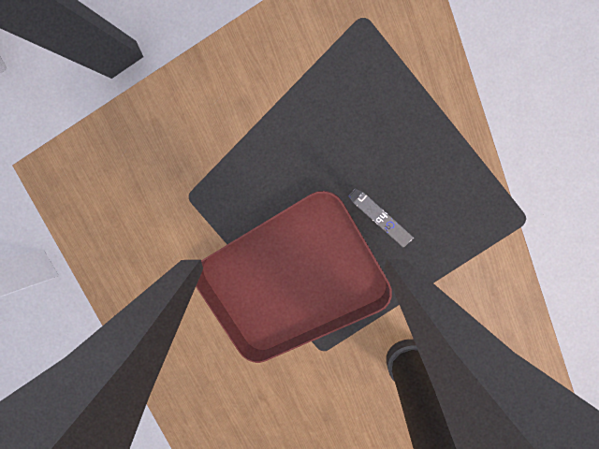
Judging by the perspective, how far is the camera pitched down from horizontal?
76°

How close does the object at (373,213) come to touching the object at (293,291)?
1.3 centimeters

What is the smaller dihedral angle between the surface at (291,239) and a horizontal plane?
0°

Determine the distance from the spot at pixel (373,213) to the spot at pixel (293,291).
23.5 centimeters

